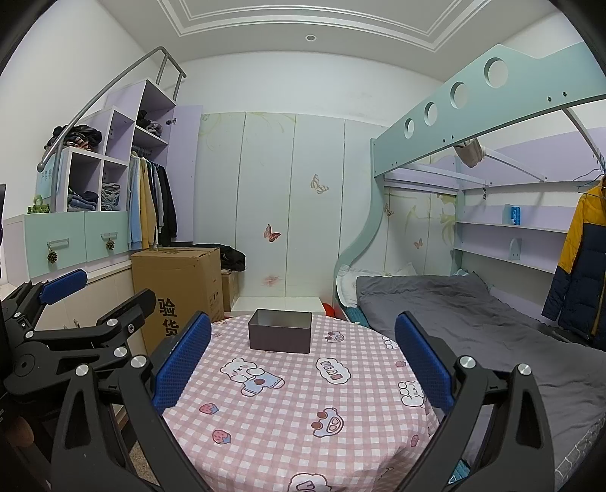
is pixel column 438, row 385 nearer to camera compared to pixel column 233, row 273
Answer yes or no.
Answer: yes
What's the distance to pixel column 422, row 315 from the camera position? Give it in cm. Number only.
Answer: 111.1
What's the z-distance of pixel column 209, row 417 from the camera? Give it in cm. Number only.
Answer: 27.2
What's the distance to pixel column 270, row 236 from the camera position? Give it in cm. Number only.
Answer: 174.0
